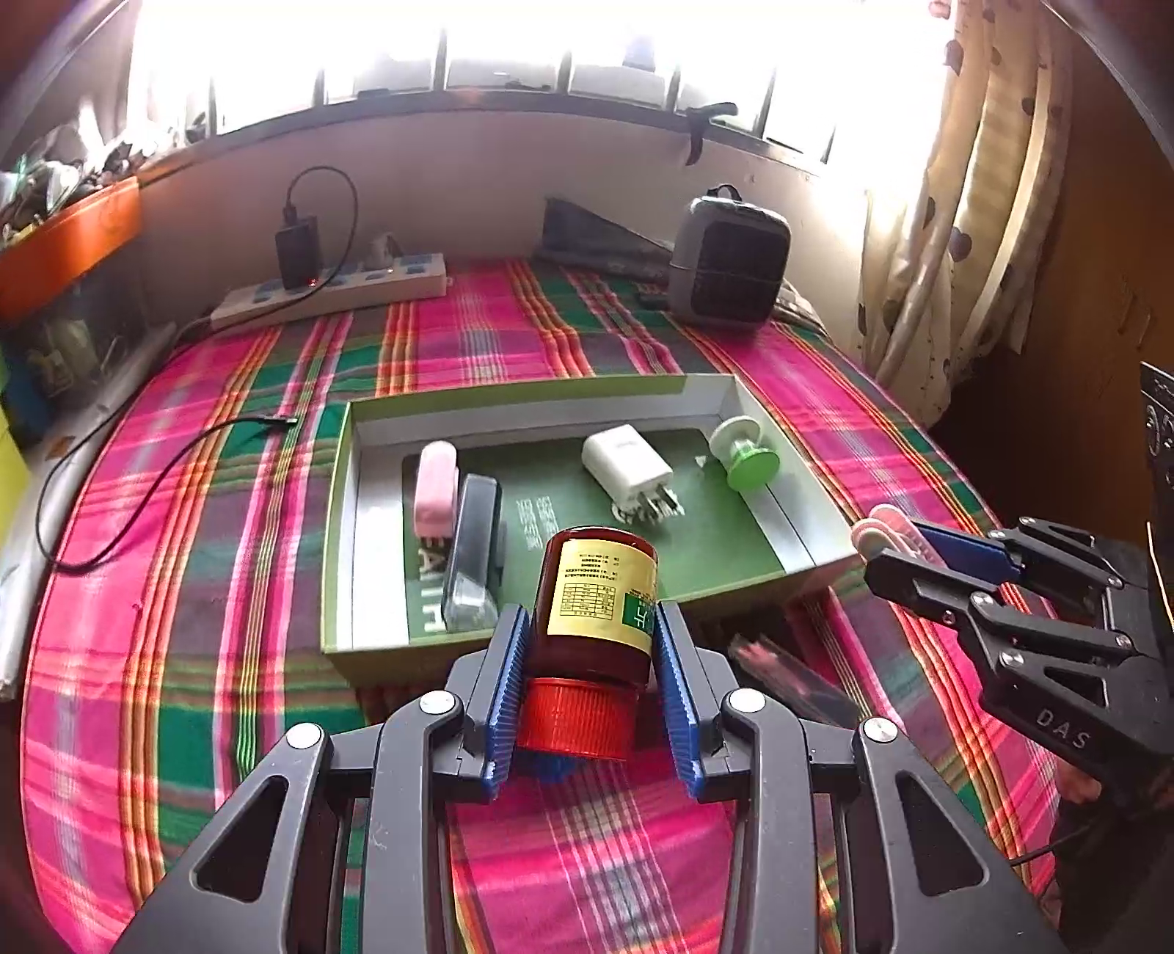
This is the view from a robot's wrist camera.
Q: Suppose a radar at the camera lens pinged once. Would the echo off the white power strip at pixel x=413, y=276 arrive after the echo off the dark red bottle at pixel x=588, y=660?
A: yes
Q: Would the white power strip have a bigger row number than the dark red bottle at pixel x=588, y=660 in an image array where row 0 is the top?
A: no
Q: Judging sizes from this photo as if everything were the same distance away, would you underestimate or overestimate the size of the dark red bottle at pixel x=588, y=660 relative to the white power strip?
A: overestimate
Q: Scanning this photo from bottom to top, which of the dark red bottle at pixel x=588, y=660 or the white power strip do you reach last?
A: the white power strip
